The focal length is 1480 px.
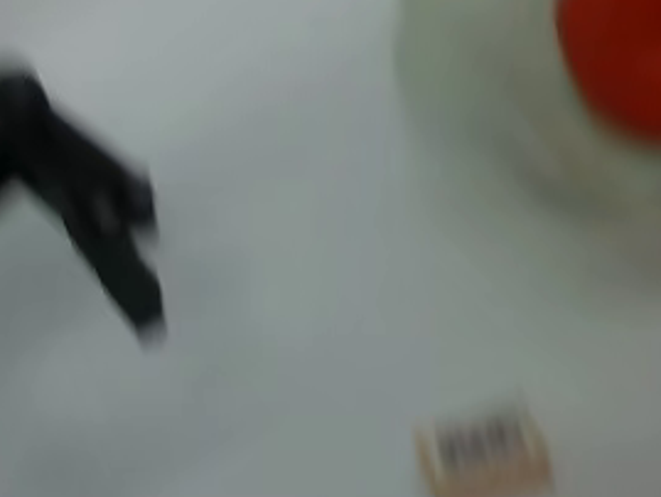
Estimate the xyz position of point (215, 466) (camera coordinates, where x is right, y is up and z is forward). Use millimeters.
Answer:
(-33, -61, 417)

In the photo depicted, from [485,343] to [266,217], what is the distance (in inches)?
3.93

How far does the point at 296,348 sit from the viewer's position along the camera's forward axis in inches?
17.44

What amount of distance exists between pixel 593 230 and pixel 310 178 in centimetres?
10.1

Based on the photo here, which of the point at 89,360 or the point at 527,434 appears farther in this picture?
the point at 89,360

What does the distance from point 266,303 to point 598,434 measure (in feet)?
0.386

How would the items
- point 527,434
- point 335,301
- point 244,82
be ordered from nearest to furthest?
point 527,434
point 335,301
point 244,82

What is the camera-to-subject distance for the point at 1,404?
1.501ft

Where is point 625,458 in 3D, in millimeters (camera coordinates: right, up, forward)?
(76, -54, 383)

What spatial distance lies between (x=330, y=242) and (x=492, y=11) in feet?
0.299

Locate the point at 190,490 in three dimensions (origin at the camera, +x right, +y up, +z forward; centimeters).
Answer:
(-3.9, -6.8, 41.2)

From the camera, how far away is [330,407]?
42.2 centimetres

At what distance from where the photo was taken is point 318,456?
0.410m

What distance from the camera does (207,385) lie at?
0.441m

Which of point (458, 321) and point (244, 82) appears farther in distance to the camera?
point (244, 82)

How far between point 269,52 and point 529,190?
0.450ft

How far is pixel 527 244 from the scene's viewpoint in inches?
17.69

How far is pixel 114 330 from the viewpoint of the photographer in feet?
1.539

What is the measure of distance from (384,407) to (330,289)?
0.054 m

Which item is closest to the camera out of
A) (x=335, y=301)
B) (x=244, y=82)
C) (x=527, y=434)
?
(x=527, y=434)

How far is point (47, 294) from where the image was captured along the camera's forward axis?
1.608 ft

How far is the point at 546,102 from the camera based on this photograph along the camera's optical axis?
49.2cm

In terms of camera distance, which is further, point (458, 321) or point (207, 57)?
point (207, 57)
